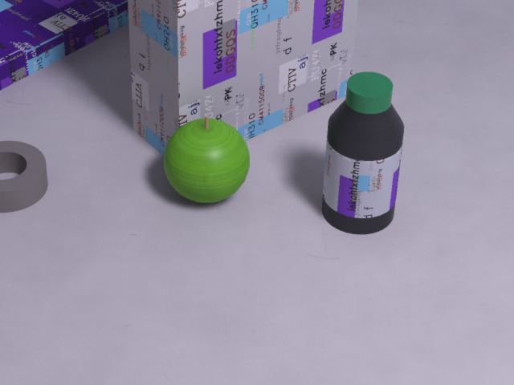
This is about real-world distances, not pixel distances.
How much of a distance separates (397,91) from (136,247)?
0.893 ft

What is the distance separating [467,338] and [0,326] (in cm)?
29.4

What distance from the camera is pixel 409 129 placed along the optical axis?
0.989m

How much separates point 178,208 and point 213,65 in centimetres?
10.3

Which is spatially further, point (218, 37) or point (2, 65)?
point (2, 65)

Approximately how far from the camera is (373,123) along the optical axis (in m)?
0.843

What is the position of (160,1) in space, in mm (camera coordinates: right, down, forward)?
(-65, -129, 871)

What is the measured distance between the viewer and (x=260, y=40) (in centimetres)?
92.5

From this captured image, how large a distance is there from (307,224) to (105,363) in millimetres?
185

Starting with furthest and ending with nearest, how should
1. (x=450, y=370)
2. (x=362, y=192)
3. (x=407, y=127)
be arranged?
1. (x=407, y=127)
2. (x=362, y=192)
3. (x=450, y=370)

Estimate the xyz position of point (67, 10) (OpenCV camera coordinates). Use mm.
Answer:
(-157, -151, 1070)

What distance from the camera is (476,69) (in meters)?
1.056

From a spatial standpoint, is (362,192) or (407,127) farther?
(407,127)

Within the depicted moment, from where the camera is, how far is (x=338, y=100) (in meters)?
1.017

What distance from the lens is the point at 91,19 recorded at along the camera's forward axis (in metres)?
1.061

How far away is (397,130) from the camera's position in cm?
85.4

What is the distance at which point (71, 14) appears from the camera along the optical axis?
106.4cm

